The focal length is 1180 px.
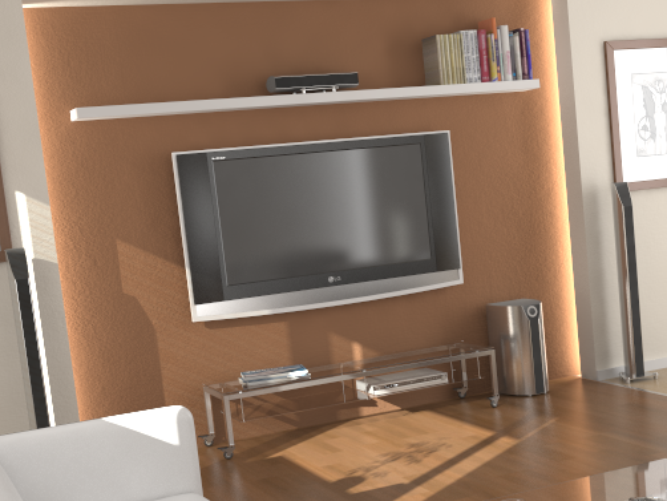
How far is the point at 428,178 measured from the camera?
668 cm

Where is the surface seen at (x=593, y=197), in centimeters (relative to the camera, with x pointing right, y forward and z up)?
(153, 689, 32)

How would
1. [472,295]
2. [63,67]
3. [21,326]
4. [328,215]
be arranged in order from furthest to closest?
[472,295] → [328,215] → [63,67] → [21,326]

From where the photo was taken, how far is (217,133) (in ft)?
20.8

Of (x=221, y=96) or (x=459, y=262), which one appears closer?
(x=221, y=96)

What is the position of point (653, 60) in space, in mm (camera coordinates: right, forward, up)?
(1916, 7017, 1141)

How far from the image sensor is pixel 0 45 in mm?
5706

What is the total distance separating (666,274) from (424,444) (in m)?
2.22

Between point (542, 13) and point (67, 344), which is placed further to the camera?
point (542, 13)

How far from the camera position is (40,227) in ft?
19.0

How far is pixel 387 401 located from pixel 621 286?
60.2 inches

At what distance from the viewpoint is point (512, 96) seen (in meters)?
6.97

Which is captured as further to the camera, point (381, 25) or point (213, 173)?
point (381, 25)

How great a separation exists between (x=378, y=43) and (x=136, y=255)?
70.5 inches

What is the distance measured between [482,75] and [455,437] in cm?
213

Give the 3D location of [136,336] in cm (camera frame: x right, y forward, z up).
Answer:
(-102, 620, -45)

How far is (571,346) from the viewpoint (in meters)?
7.16

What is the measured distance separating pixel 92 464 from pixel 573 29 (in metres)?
4.21

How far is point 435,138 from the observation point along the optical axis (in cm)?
669

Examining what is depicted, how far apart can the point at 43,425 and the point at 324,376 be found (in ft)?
4.65

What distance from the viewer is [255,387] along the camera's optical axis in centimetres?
599

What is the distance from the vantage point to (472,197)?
6.89 m

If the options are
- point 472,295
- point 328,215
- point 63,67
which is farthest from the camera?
point 472,295
